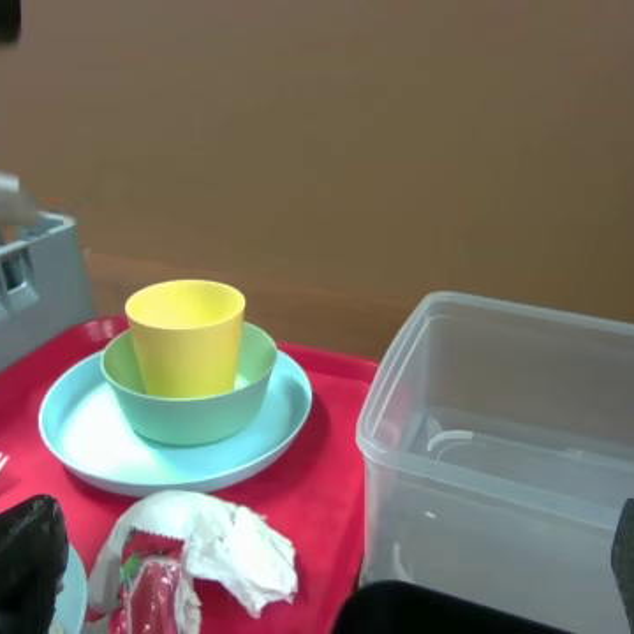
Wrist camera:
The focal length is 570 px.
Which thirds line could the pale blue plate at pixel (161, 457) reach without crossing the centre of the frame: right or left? Left.
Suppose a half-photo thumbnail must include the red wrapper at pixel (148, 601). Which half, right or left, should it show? Left.
